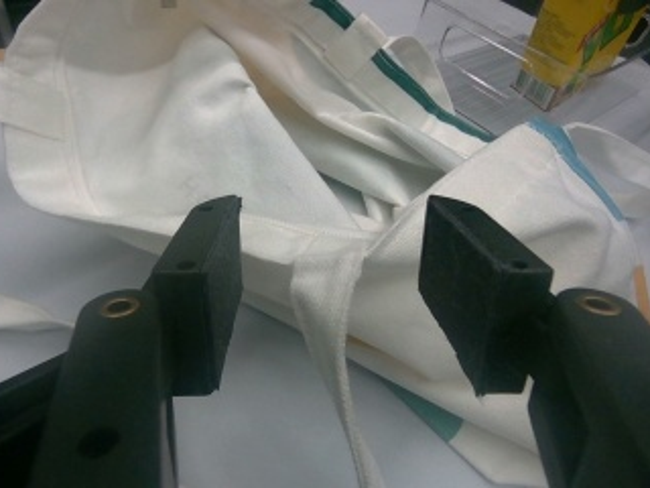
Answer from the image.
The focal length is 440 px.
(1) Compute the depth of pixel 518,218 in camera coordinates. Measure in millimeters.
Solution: 167
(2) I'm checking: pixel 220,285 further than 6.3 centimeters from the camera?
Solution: yes
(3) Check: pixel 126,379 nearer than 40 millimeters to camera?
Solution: no
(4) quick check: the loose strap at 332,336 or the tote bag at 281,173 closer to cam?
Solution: loose strap
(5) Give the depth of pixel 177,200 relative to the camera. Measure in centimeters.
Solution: 19.5
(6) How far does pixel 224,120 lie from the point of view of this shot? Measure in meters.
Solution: 0.201
